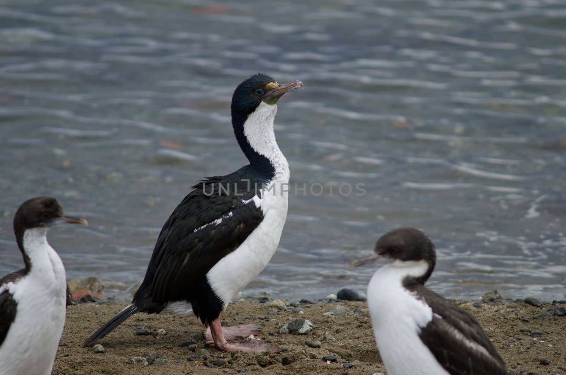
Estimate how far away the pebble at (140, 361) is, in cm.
1013.3
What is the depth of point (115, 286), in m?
14.609
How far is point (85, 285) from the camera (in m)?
14.094
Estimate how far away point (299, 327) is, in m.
11.406
